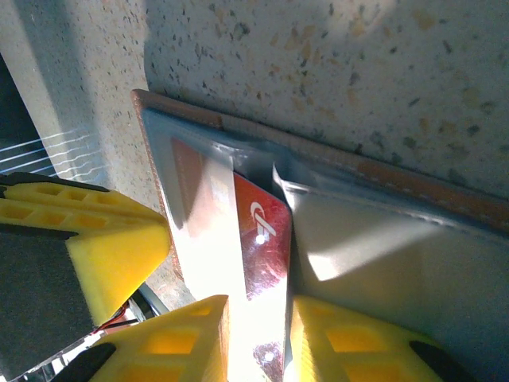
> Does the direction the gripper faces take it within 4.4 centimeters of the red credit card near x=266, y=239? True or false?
True
